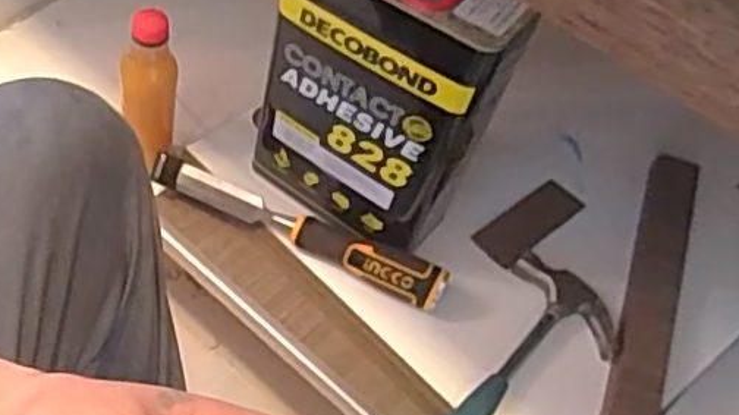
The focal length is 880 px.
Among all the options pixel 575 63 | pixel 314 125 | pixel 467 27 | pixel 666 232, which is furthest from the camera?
pixel 575 63

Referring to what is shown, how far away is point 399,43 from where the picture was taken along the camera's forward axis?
622 millimetres

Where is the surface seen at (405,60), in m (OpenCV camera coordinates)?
(0.020, -0.099, 0.633)

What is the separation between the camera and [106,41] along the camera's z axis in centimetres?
98.1

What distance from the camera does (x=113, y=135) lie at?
489 millimetres

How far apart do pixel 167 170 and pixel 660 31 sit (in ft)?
1.60

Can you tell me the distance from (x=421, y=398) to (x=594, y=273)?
192mm

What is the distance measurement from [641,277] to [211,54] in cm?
46.8

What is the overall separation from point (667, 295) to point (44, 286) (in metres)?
0.55

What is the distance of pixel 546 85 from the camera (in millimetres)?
955

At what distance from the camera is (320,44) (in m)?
0.67

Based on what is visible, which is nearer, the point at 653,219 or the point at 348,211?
the point at 348,211

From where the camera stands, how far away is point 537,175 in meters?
0.88

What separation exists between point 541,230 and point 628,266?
7.5cm

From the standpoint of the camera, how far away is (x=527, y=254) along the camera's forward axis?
2.625 ft

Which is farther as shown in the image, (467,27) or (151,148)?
(151,148)

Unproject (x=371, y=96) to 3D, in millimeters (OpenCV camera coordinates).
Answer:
(-2, -80, 669)

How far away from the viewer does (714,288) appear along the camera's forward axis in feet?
2.71

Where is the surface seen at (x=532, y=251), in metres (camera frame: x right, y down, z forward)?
(0.131, 0.039, 0.803)

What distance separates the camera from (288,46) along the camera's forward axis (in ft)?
2.25

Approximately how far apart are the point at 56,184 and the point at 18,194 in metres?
0.02

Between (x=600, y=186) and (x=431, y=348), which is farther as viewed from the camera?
(x=600, y=186)

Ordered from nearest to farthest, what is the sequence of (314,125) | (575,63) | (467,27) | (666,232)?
1. (467,27)
2. (314,125)
3. (666,232)
4. (575,63)
